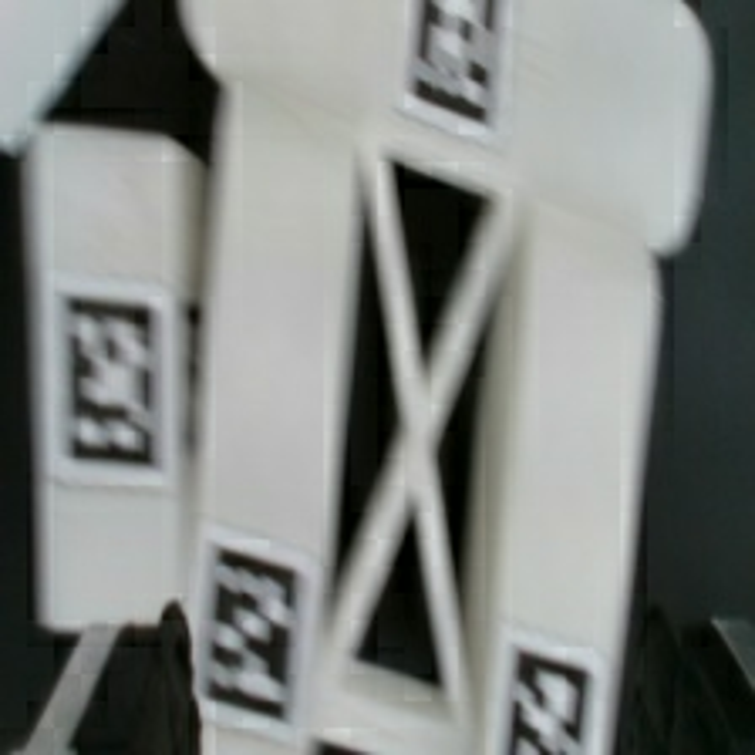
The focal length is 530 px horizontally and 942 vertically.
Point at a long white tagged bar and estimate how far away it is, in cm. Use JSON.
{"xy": [571, 136], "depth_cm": 13.1}
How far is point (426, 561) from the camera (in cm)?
13.6
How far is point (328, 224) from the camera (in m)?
0.122
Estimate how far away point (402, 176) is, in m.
0.145
